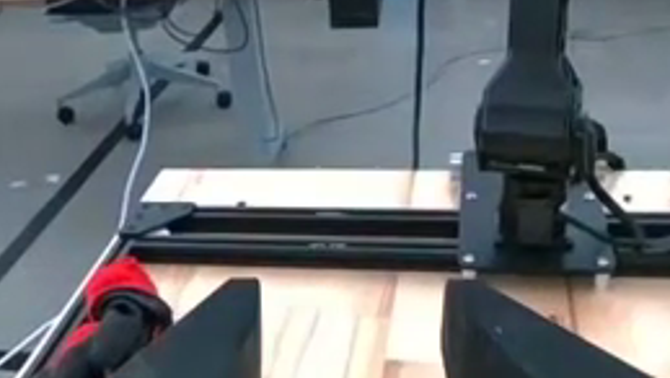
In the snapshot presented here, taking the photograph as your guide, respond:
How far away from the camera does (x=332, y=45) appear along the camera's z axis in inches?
148.15

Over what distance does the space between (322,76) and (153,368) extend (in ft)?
11.119

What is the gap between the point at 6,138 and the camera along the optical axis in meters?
3.182

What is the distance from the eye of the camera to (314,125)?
303.4 centimetres

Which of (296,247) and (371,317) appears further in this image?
(296,247)

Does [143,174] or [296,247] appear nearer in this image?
[296,247]

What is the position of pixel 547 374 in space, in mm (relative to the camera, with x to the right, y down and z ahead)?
(19, 17, 78)

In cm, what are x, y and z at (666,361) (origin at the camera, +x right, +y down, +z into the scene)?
(23.7, 12.4, 61.8)

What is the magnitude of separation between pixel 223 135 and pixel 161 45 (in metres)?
0.706

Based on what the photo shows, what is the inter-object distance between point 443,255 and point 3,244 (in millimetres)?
2078

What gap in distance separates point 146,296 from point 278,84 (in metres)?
2.816

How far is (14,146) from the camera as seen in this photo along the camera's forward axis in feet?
10.190

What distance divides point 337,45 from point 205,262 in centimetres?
307.4

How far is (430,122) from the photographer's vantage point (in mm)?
3022

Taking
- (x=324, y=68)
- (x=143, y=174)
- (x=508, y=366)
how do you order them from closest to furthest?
(x=508, y=366)
(x=143, y=174)
(x=324, y=68)

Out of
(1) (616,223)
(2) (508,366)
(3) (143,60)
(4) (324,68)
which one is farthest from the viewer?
(4) (324,68)

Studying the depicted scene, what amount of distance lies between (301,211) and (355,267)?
0.097m

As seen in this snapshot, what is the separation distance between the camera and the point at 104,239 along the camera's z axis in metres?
2.477

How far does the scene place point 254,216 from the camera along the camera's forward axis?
811 millimetres

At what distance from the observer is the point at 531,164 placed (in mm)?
674

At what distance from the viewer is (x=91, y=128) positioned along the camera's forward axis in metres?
3.182

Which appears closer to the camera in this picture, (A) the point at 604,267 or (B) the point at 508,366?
(B) the point at 508,366

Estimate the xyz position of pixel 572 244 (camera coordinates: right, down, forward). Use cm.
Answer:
(19.7, 4.6, 71.2)
